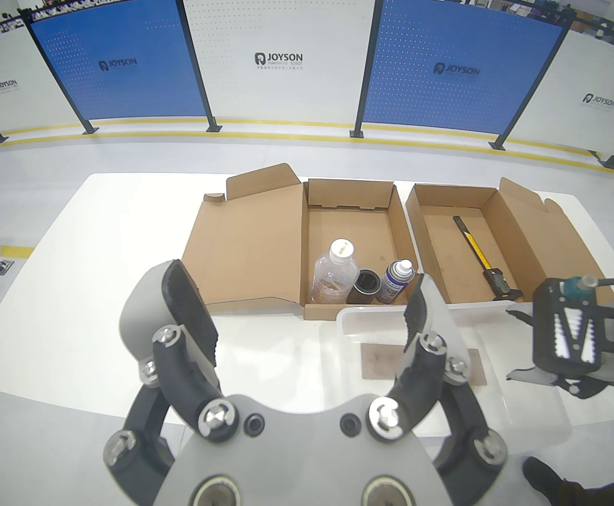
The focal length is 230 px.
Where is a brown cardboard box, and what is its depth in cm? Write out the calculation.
Pixel: (254, 247)
Edge pixels: (191, 233), (414, 251)
Size in pixels = √((414 - 191)² + (251 - 233)²) = 224 px
Real size ≈ 49.3 cm
Depth = focal length × real size / size in pixels = 230 × 49.3 / 224 = 50.6 cm
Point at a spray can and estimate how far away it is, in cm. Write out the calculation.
Pixel: (399, 273)
Edge pixels: (385, 273), (404, 288)
Size in pixels = √((404 - 385)² + (288 - 273)²) = 24 px
Real size ≈ 3.9 cm
Depth = focal length × real size / size in pixels = 230 × 3.9 / 24 = 37.4 cm
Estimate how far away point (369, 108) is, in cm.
211.9
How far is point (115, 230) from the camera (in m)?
0.553
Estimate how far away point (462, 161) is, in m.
2.070
